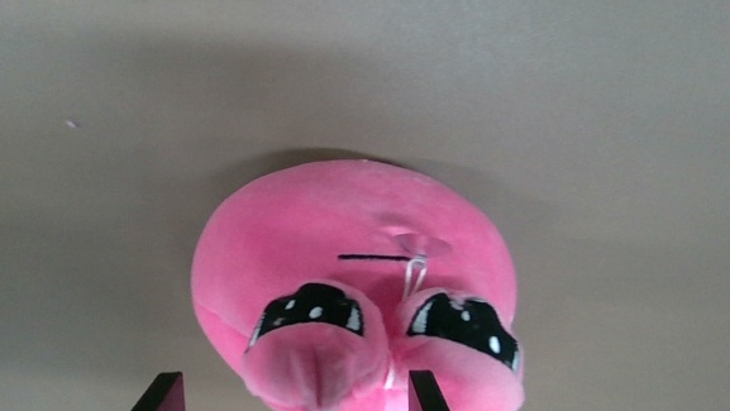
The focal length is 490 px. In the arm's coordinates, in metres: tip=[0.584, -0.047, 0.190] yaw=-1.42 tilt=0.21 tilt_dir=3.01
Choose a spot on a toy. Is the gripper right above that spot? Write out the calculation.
Toy: at (346, 275)
Spot straight below the gripper: (299, 369)
Gap right in the picture ~ 0.016 m
Gap up in the picture ~ 0.010 m
Picture right, in the arm's axes = (cos(yaw), sin(yaw)) = (cos(-1.42), sin(-1.42)) = (0.150, -0.989)
Picture up, in the arm's axes = (-sin(yaw), cos(yaw)) = (0.989, 0.150)
Move = gap right * picture right + gap up * picture up = 0.016 * (0.150, -0.989) + 0.010 * (0.989, 0.150) = (0.012, -0.014) m
Target = tip + move = (0.584, -0.047) + (0.012, -0.014) = (0.596, -0.061) m
Distance to move = sqrt(0.012**2 + (-0.014)**2) = 0.018 m
Lined up (within 0.02 m)? 0.018 < 0.02, so yes
